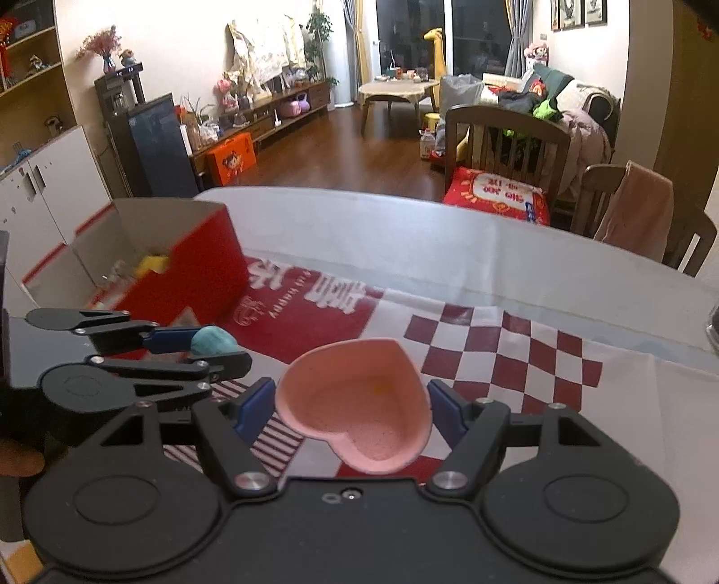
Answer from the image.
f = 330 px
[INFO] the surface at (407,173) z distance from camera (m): 2.329
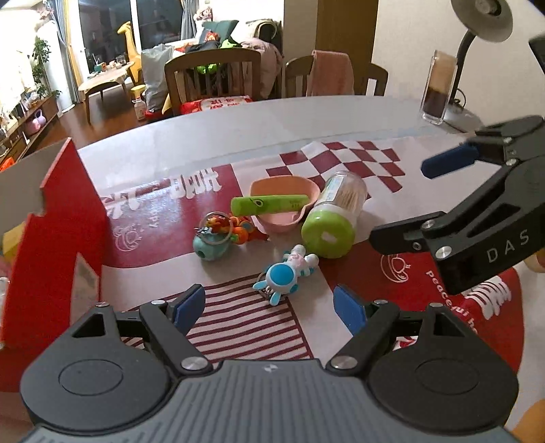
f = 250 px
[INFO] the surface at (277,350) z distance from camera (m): 0.169
